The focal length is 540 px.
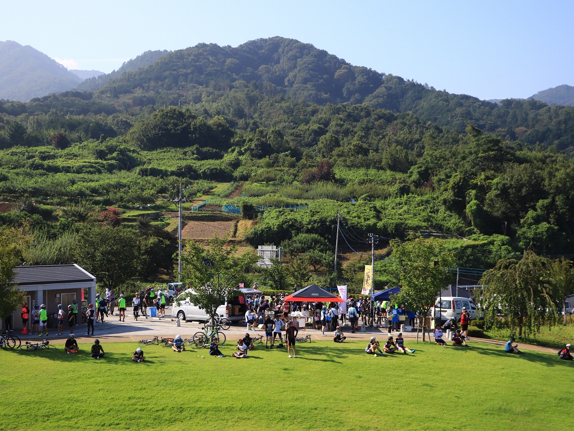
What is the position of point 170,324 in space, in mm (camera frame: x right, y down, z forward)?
(-5367, 5032, 24841)

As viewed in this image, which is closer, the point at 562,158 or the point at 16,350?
the point at 16,350

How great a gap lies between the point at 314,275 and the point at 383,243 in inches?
521

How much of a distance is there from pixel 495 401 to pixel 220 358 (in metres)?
8.16

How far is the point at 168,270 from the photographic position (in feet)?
156

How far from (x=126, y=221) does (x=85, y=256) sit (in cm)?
2437

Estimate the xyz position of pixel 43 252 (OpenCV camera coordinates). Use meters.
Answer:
(-16.67, 2.52, 36.82)

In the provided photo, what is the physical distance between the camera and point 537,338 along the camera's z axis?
74.5 ft

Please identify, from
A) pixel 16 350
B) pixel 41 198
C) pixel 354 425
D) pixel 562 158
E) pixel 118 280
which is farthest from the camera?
pixel 562 158

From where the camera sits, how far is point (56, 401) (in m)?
12.3

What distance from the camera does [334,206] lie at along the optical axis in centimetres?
6152

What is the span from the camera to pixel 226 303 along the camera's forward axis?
2380 cm

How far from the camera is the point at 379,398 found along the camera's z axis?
13.5 meters

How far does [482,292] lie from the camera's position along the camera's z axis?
22152 millimetres

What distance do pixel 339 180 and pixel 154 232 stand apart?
34382mm

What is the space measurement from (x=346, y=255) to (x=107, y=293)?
95.4 ft

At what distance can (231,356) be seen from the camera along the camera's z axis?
685 inches

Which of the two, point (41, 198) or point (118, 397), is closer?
point (118, 397)

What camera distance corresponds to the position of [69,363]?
15570 millimetres

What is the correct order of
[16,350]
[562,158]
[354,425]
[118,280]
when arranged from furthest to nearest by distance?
[562,158] → [118,280] → [16,350] → [354,425]

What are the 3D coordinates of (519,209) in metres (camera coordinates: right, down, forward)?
(24.44, -0.65, 56.35)

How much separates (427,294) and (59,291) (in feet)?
49.6
